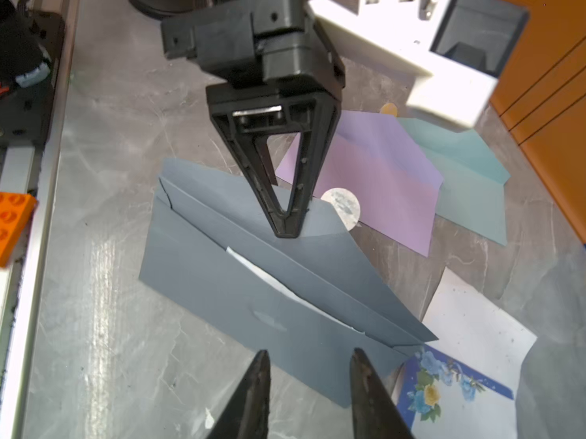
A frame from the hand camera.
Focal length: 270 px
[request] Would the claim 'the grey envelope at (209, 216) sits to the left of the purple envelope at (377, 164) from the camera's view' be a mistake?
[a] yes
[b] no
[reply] [b] no
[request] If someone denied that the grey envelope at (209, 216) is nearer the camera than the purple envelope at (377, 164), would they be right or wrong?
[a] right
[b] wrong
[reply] [b] wrong
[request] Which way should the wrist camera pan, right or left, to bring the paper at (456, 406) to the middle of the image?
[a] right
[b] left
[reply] [a] right
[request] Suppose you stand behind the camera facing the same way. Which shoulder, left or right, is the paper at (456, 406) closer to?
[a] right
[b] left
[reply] [a] right
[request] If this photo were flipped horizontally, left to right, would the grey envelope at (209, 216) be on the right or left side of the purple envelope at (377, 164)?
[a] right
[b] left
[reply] [a] right
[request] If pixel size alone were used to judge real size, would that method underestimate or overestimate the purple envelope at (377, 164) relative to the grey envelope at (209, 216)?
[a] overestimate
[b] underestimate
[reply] [b] underestimate
